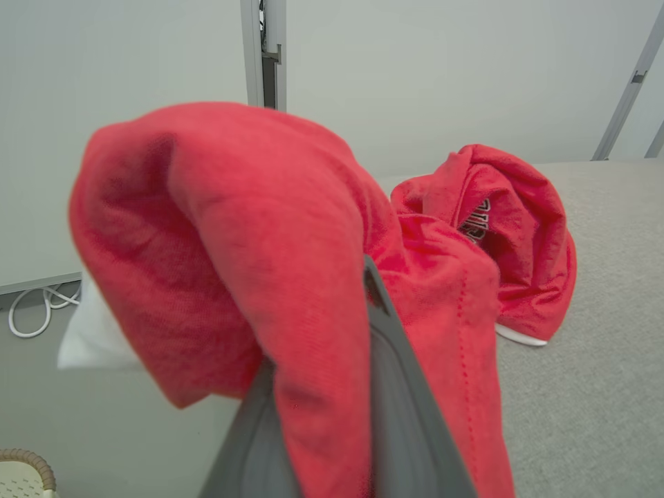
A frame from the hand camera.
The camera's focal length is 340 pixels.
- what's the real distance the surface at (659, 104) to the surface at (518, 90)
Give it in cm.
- 58.6 centimeters
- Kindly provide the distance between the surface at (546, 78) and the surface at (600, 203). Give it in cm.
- 64.6 centimeters
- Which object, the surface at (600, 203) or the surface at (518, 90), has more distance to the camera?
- the surface at (518, 90)
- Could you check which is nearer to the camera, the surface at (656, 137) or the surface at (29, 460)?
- the surface at (29, 460)
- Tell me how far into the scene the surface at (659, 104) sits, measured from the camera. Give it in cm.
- 100.6 centimeters
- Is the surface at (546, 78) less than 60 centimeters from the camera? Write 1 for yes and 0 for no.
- 0
